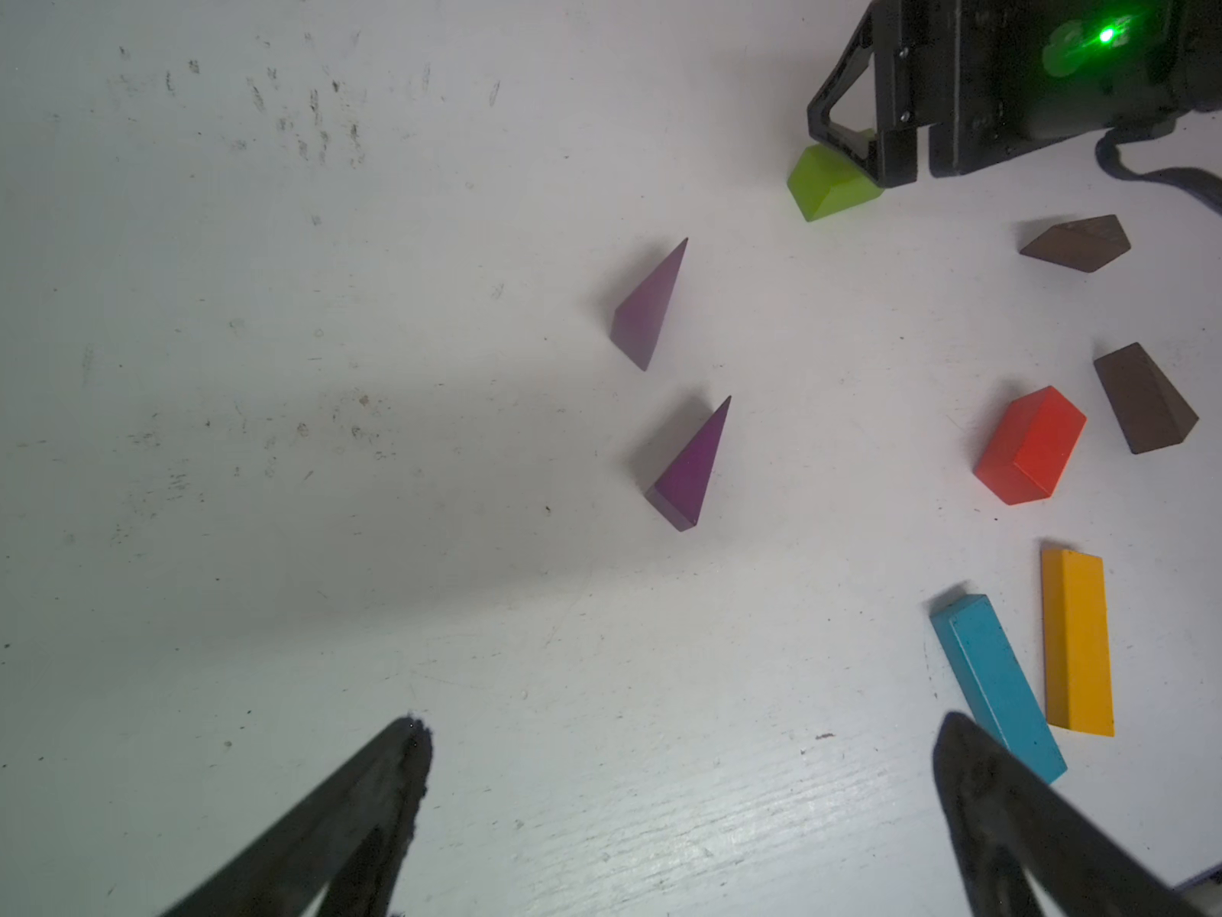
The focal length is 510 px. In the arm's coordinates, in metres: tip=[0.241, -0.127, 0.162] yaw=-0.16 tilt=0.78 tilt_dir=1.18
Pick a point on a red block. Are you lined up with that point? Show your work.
Red block: pixel (1039, 431)
Where the gripper would land if it went straight down: (610, 667)
Error right in the image ≈ 0.236 m
Error up in the image ≈ 0.114 m
Image right, in the arm's axes = (cos(yaw), sin(yaw)) = (cos(-0.16), sin(-0.16)) = (0.987, -0.159)
Image up, in the arm's axes = (-sin(yaw), cos(yaw)) = (0.159, 0.987)
Move = error right · image right + error up · image up = 0.236 · (0.987, -0.159) + 0.114 · (0.159, 0.987) = (0.251, 0.075) m
New position = tip + move = (0.241, -0.127) + (0.251, 0.075) = (0.492, -0.052) m
Length of the move = √(0.251² + 0.075²) = 0.262 m
Lined up (within 0.02 m)? 0.262 ≥ 0.02, so no
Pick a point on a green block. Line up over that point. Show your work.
Green block: pixel (830, 186)
Where the gripper would land if it went straight down: (610, 667)
Error right in the image ≈ 0.116 m
Error up in the image ≈ 0.246 m
Image right, in the arm's axes = (cos(yaw), sin(yaw)) = (cos(-0.16), sin(-0.16)) = (0.987, -0.159)
Image up, in the arm's axes = (-sin(yaw), cos(yaw)) = (0.159, 0.987)
Move = error right · image right + error up · image up = 0.116 · (0.987, -0.159) + 0.246 · (0.159, 0.987) = (0.154, 0.224) m
New position = tip + move = (0.241, -0.127) + (0.154, 0.224) = (0.395, 0.097) m
Length of the move = √(0.154² + 0.224²) = 0.272 m
Lined up before moving (within 0.02 m)? 0.272 ≥ 0.02, so no
